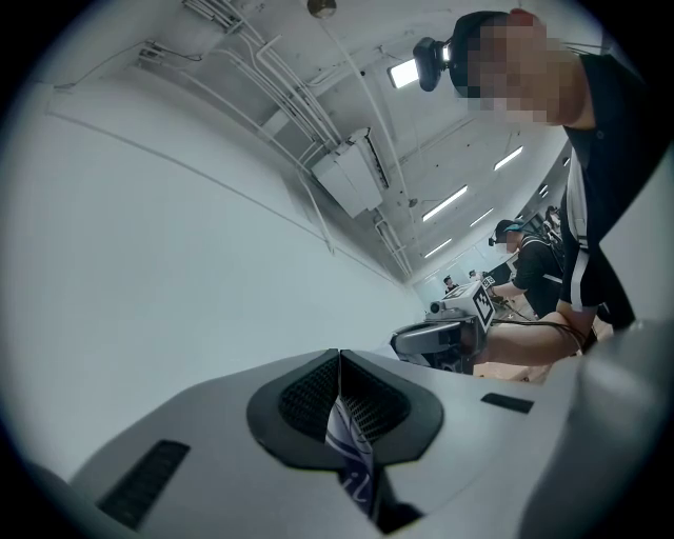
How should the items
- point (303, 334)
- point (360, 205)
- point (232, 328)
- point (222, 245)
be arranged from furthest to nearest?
1. point (360, 205)
2. point (303, 334)
3. point (222, 245)
4. point (232, 328)

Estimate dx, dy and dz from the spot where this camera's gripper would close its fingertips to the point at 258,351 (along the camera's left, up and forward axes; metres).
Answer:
(0.195, -0.142, 0.230)

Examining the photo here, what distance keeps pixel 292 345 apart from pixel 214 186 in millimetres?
663

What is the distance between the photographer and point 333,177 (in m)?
1.497

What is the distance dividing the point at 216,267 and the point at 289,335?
28.0 cm

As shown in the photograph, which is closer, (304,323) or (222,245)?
(222,245)

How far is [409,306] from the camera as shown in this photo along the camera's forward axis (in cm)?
319.5

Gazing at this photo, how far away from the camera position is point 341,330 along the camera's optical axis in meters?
0.694

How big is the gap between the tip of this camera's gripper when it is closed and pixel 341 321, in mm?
653

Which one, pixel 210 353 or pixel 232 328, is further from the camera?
pixel 232 328

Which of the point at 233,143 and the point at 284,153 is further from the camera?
the point at 284,153

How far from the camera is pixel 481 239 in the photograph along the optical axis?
4.955 m

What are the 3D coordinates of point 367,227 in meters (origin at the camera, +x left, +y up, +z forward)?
(-0.680, 0.930, 3.374)

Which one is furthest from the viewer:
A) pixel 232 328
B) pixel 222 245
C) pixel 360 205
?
pixel 360 205

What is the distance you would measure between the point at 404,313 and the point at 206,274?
253.8 cm

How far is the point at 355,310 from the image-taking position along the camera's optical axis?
94.1 centimetres

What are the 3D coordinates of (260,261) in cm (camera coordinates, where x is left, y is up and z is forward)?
(26.1, 3.1, 52.3)

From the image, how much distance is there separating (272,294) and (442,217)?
21.878 feet

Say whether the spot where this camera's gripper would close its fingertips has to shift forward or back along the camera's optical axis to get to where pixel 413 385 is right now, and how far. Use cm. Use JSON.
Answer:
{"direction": "back", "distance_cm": 4.8}

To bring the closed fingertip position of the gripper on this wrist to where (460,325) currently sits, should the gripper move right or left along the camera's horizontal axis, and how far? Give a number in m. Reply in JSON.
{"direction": "right", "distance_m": 0.157}

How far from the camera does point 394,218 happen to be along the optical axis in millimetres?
3918

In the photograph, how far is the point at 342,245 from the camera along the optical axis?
1561 mm

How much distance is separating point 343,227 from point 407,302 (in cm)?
222.2

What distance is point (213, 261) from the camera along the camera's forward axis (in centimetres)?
36.7

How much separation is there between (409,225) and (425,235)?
1732 millimetres

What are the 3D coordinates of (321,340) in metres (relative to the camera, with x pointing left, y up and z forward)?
(0.051, -0.255, 0.547)

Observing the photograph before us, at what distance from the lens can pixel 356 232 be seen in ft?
9.792
